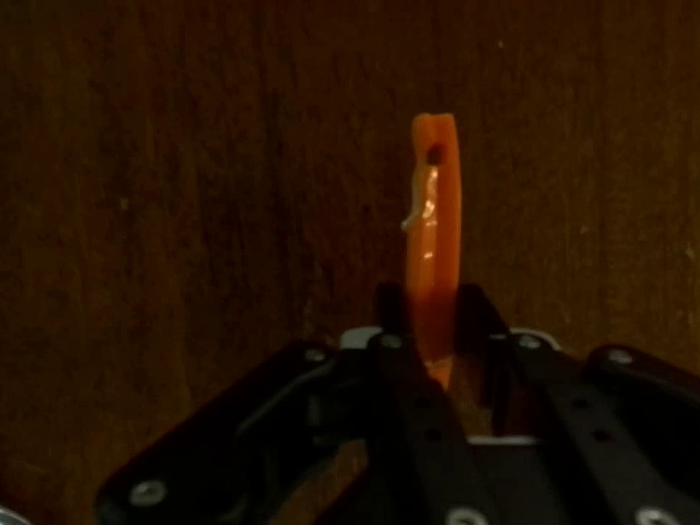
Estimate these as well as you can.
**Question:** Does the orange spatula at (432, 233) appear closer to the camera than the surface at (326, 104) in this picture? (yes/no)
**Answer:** yes

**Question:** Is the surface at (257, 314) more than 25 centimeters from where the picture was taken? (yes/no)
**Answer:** no

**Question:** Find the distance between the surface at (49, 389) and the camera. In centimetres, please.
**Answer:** 17.4

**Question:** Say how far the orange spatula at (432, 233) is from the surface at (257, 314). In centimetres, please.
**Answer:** 6.7

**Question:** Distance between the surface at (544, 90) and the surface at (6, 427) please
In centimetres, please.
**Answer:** 21.7

